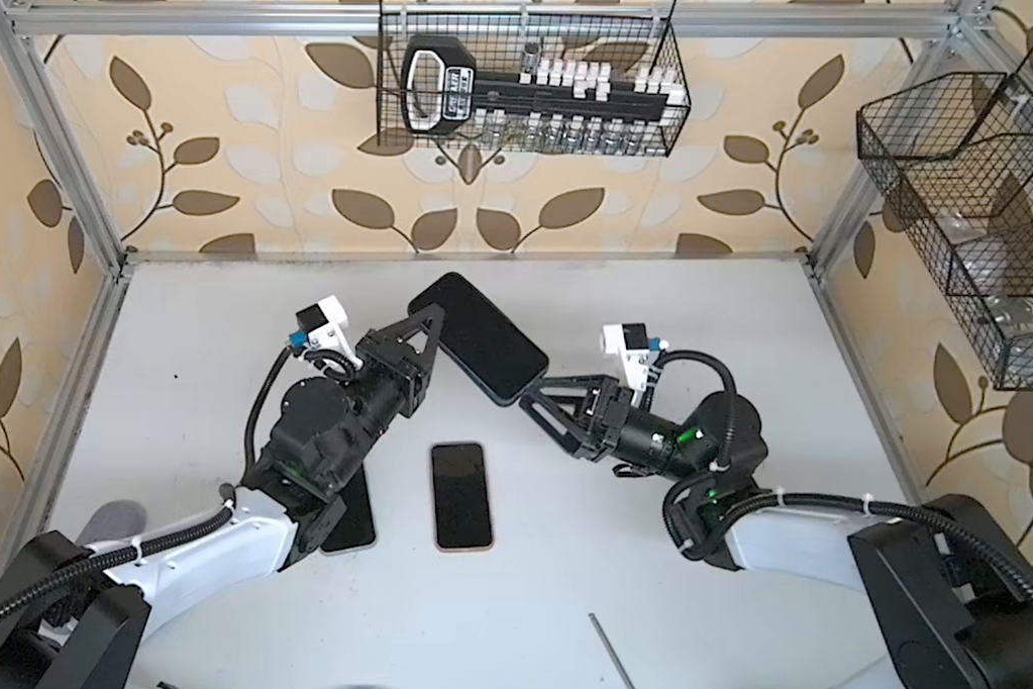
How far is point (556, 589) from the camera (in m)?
0.893
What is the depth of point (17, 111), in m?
1.013
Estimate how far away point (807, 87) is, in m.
1.019
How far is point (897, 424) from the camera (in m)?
1.080
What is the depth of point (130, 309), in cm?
118.2
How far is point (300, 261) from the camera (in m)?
1.239
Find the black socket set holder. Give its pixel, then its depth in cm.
(570, 99), 83.5 cm
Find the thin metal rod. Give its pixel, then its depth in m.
(627, 684), 0.812 m
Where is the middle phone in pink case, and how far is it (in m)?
(462, 498), 0.947 m
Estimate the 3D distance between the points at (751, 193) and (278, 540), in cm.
92.3
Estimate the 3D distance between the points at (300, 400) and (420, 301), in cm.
19.8
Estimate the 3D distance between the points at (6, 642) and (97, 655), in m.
0.063
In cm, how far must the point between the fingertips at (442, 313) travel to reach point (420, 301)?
2.6
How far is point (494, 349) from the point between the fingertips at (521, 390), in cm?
5.8
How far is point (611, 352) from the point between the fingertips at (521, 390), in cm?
10.3
